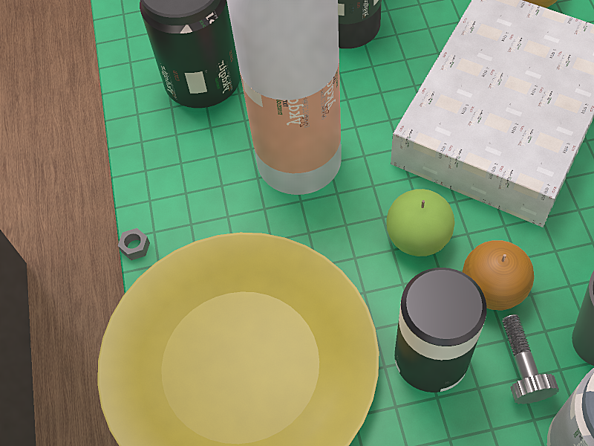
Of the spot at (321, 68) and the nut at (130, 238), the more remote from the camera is the nut at (130, 238).
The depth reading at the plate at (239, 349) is 0.755 meters.
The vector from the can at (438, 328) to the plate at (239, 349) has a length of 0.207 meters.
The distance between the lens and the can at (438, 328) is 0.628 meters.
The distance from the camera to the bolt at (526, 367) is 0.707 meters.
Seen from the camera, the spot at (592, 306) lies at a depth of 0.652 meters.
